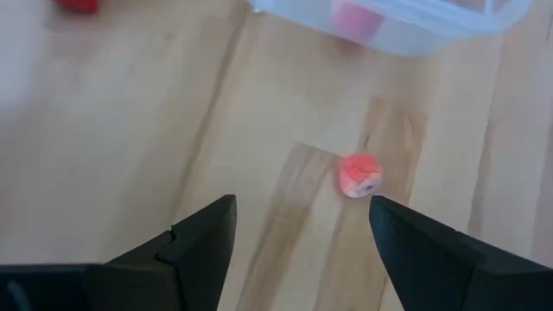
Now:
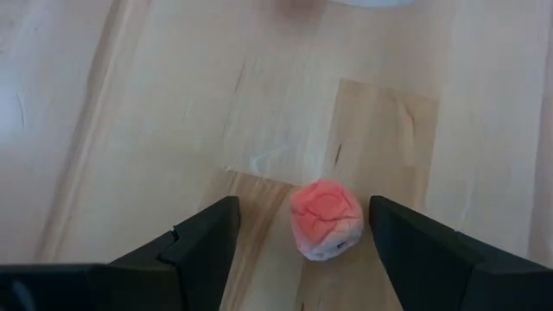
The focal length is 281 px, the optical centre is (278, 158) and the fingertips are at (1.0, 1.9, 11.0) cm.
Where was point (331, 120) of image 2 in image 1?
[364, 119]
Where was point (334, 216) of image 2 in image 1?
[368, 169]
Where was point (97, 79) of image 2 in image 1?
[223, 75]
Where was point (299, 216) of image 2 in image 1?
[346, 169]
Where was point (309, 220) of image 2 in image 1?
[353, 170]
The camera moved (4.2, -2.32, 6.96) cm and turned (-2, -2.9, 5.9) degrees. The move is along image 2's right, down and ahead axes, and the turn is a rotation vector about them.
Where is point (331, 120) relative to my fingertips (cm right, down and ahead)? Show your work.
Match in image 1: (364, 119)
Lens distortion: small
Without the rotation = (364, 119) rotated by (2, 2.9, -5.9) degrees = (375, 99)
Shift in x = 375 - 331 = 44 px
Pixels from centre = 375 - 278 = 97 px
Depth = (focal length × move right - pixels from centre × move ahead) / shift = (281 × 4.2 - 97 × 6.96) / 44 = (1180.2 - 675.12) / 44 = 505.08 / 44 = 11.5 cm
Right of the camera = (x - centre x) × depth / focal length = (331 - 278) × 11.5 / 281 = 2.2 cm
Down from the camera = (y - centre y) × depth / focal length = (120 - 158) × 11.5 / 281 = -1.6 cm
From the fingertips = (right, down, depth) - fingertips = (2.2, -1.6, 11.5) - (1.0, 1.9, 11.0) = (1.2, -3.5, 0.5) cm
Between the fingers? no
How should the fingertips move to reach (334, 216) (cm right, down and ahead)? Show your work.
Match in image 1: (368, 169)
Lens distortion: small
Without the rotation = (368, 169) rotated by (2, 2.9, -5.9) degrees = (384, 149)
Shift in y = 149 - 216 = -67 px
Pixels from centre = 149 - 158 = -9 px
Depth = (focal length × move down - pixels from centre × move ahead) / shift = (281 × (-2.32) - (-9) × 6.96) / (-67) = (-651.92 - (-62.64)) / (-67) = -589.28 / (-67) = 8.8 cm
Right of the camera = (x - centre x) × depth / focal length = (334 - 278) × 8.8 / 281 = 1.8 cm
Down from the camera = (y - centre y) × depth / focal length = (216 - 158) × 8.8 / 281 = 1.8 cm
From the fingertips = (right, down, depth) - fingertips = (1.8, 1.8, 8.8) - (1.0, 1.9, 11.0) = (0.8, -0.1, -2.2) cm
Between the fingers? yes
